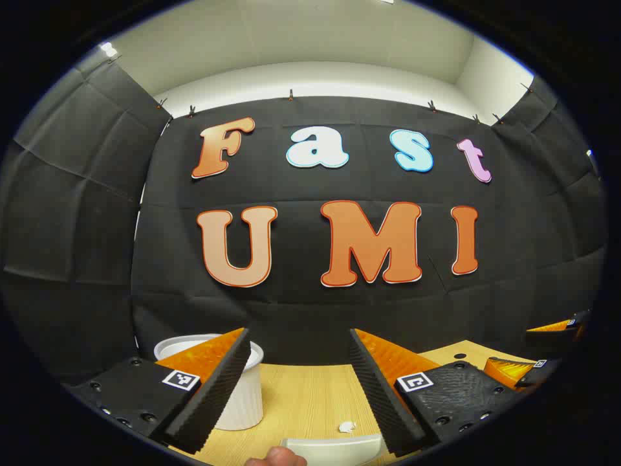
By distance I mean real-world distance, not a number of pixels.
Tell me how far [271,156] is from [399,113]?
1.958 ft

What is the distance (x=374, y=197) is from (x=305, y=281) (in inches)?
14.47

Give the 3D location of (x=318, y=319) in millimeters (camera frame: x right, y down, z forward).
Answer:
(28, 294, 572)

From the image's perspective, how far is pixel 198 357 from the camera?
3.14 inches

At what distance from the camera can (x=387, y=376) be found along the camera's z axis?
0.067m

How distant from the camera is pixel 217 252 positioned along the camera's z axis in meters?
0.589

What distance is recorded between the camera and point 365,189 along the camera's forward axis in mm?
634

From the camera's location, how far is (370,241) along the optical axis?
1.962 feet

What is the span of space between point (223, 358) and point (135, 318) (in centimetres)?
81.2

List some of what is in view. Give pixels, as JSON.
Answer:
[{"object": "white scrap", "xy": [347, 426]}, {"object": "bin", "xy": [237, 394]}]

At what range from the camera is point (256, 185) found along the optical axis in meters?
0.633

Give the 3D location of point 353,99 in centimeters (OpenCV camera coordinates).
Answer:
(19.8, -65.6, 71.3)

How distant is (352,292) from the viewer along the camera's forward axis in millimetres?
586

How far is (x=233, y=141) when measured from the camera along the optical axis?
684 millimetres

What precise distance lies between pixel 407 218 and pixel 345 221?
0.693ft
